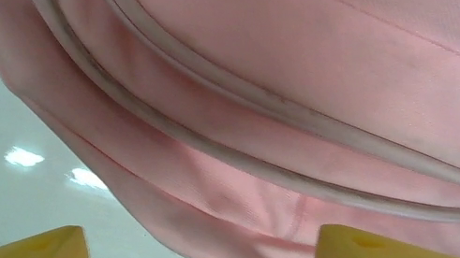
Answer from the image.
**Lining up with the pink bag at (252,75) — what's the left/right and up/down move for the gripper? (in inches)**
Right 0.7 inches / up 1.1 inches

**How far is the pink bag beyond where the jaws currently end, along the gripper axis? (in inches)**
About 1.9 inches

